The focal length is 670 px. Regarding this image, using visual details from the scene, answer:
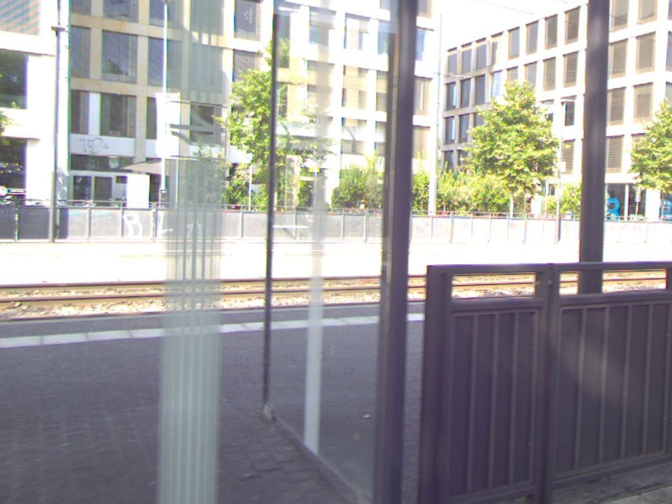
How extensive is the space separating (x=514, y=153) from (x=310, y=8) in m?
32.1

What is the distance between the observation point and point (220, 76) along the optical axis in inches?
77.9

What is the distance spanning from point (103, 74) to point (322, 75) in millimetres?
44046

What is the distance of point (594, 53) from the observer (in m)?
2.74

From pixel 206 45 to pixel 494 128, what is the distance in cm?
3430

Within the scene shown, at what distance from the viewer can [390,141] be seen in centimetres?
221

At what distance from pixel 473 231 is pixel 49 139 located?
838 inches

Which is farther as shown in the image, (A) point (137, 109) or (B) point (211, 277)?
(A) point (137, 109)

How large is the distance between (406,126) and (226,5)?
0.73m

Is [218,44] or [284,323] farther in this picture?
[284,323]

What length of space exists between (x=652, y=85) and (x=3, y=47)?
53513 millimetres

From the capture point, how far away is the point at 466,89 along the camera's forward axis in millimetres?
70153

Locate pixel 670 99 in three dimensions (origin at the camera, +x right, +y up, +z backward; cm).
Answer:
(2096, 913, -3924)

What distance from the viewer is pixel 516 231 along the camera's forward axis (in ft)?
69.0

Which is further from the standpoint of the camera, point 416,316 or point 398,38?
point 416,316

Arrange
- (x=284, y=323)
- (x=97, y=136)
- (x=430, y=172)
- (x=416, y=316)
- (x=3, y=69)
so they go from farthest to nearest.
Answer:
(x=97, y=136) > (x=430, y=172) > (x=416, y=316) > (x=284, y=323) > (x=3, y=69)

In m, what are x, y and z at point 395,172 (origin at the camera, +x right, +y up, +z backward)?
(0.21, 0.26, -2.24)

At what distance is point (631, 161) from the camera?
40762 millimetres

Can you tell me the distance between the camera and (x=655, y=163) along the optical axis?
39651 mm

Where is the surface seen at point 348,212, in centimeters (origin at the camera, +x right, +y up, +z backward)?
(41, 106, -1858)

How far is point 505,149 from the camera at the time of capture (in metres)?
35.4

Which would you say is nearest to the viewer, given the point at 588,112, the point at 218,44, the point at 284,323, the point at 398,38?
the point at 218,44

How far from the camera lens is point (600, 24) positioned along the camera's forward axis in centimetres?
271
